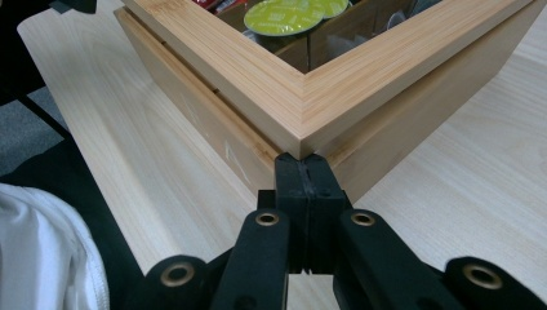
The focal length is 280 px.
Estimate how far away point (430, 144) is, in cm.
20.9
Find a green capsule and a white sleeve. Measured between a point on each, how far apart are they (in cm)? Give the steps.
Green capsule: at (281, 17), depth ~ 18.0 cm
White sleeve: at (45, 257), depth ~ 19.6 cm
Gap across the image ~ 23.1 cm
Depth gap = 19.6 - 18.0 = 1.6 cm
Distance = sqrt(gap across the image**2 + depth gap**2) = sqrt(23.1**2 + 1.6**2) = 23.2 cm
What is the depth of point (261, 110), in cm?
9.4
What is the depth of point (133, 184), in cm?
22.0
